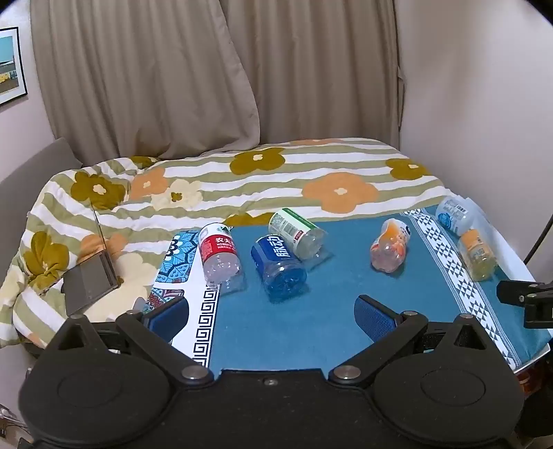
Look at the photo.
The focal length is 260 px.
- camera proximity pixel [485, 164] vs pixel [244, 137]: Pixel [485, 164]
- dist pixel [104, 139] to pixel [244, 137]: 90 cm
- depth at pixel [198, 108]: 128 cm
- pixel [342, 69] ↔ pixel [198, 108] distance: 86 cm
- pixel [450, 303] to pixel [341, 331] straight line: 19 cm
